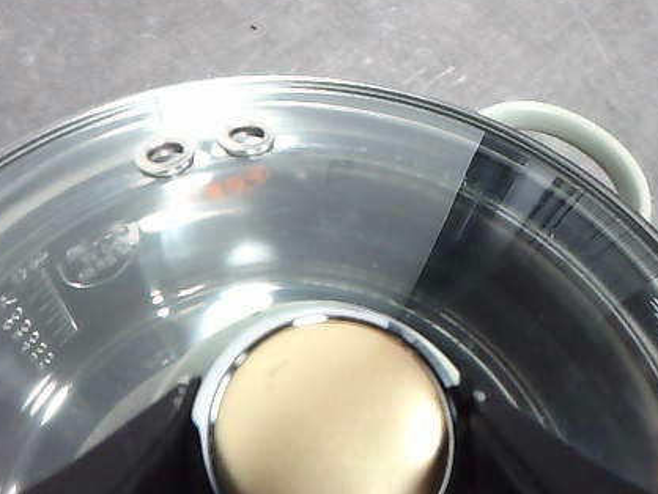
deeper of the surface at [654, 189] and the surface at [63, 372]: The surface at [654, 189]
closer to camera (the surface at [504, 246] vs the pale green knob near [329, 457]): The pale green knob near [329, 457]
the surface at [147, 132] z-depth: 20.7 cm
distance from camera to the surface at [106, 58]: 39.8 cm
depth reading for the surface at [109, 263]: 20.7 cm
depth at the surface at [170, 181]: 20.9 cm
